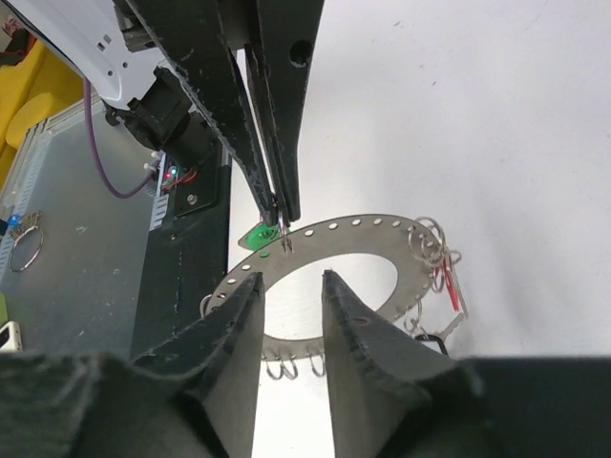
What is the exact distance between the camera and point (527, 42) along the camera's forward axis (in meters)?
0.444

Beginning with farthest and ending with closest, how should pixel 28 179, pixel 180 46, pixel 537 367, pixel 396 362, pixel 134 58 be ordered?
pixel 28 179 → pixel 134 58 → pixel 180 46 → pixel 396 362 → pixel 537 367

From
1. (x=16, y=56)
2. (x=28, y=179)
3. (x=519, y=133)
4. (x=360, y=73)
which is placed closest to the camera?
(x=519, y=133)

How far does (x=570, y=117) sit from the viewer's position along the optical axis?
0.382 meters

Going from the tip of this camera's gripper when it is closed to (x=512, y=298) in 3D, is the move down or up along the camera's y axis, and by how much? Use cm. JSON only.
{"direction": "down", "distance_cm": 3.6}

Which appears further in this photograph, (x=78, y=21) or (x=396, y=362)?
(x=78, y=21)

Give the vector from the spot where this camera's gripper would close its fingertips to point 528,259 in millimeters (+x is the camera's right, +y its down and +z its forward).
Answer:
(187, 6, 190)

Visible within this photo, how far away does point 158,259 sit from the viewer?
20.89 inches

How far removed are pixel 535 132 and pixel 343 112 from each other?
21.6 cm

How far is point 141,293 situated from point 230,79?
1.465 ft

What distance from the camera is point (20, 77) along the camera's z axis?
2.470 m

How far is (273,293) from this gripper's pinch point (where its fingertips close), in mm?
285

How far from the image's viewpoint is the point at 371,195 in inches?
17.17

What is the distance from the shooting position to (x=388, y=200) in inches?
16.70

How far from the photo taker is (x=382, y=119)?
1.577ft

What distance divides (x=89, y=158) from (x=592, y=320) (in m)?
0.774

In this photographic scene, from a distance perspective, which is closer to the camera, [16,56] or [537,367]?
[537,367]

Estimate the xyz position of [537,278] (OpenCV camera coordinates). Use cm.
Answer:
(18.4, 3.9, 33.0)

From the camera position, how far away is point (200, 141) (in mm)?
574

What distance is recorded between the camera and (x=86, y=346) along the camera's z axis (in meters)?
0.516

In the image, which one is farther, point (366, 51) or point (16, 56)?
point (16, 56)

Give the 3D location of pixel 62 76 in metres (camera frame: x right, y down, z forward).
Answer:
(-1.560, -0.977, 2.596)

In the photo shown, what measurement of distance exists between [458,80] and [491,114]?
0.212 ft

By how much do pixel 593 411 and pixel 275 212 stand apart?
0.488 ft

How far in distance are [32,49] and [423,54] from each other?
3.009 meters

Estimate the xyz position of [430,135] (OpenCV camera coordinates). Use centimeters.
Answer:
(13.2, -10.0, 44.1)

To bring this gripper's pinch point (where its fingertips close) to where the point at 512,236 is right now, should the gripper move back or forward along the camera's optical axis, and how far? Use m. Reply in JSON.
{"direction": "forward", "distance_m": 0.205}
